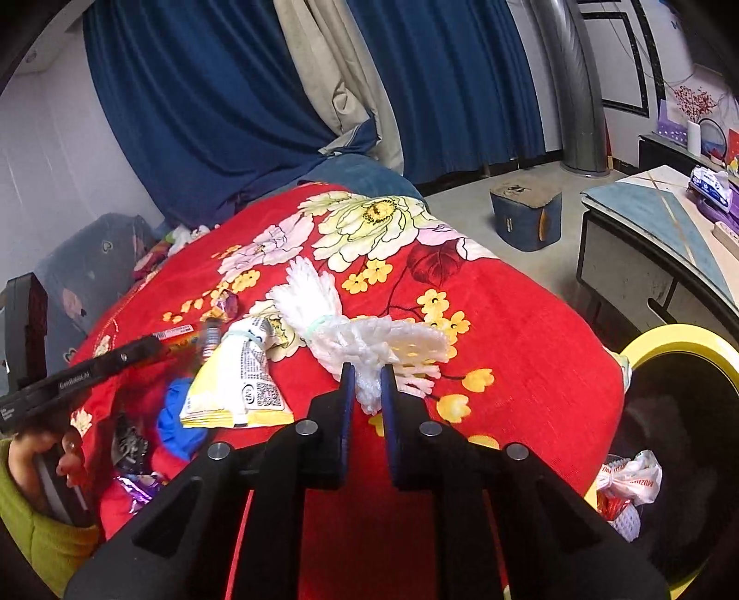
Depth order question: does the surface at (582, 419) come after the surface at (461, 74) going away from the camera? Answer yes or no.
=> no
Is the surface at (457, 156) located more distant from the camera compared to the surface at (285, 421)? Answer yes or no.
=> yes
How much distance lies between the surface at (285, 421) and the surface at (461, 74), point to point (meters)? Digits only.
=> 1.975
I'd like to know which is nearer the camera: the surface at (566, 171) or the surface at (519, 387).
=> surface at (519, 387)
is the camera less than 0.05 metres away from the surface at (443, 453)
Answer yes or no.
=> no
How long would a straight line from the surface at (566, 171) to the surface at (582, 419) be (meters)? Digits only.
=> 2.263
